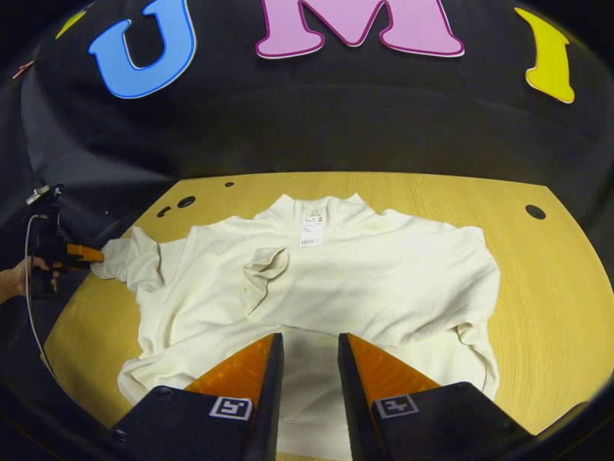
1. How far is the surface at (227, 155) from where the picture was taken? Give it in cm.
56.5 cm.
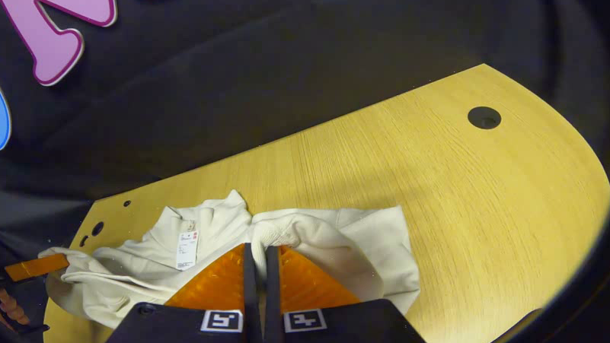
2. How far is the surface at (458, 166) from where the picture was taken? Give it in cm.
27.4 cm.
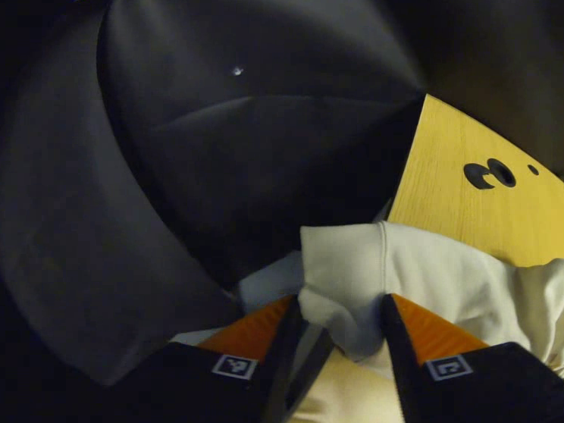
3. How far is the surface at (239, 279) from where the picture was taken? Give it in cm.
76.0 cm.
